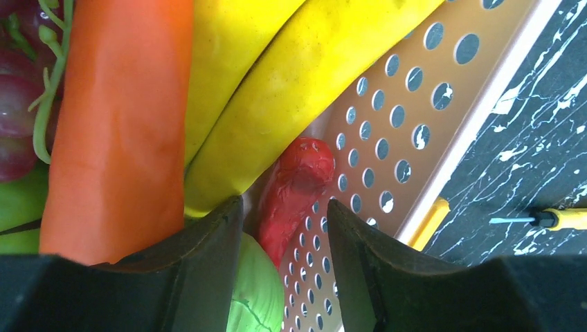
How far should you strafe to line up with the orange carrot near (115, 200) in mm? Leave out the unit. Count left as positive.
=> +49
Looking at this frame, how far are the fingertips from the basket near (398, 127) in mm? Leave out the unit.
=> 67
